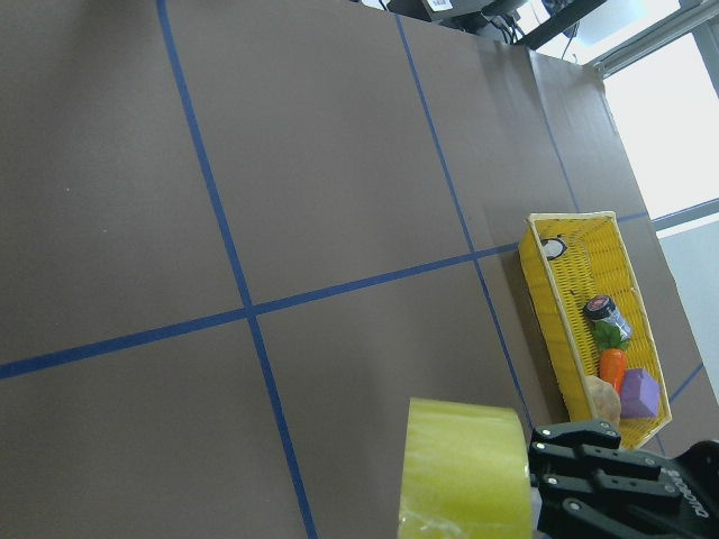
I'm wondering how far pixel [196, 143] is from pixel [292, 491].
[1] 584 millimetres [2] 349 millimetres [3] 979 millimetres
2
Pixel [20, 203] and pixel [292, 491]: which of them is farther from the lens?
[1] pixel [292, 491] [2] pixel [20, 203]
1
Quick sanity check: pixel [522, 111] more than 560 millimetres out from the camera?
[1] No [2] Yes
2
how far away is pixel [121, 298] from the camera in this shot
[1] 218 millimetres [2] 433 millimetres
2
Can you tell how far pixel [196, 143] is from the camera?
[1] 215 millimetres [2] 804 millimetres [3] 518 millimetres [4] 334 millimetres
3
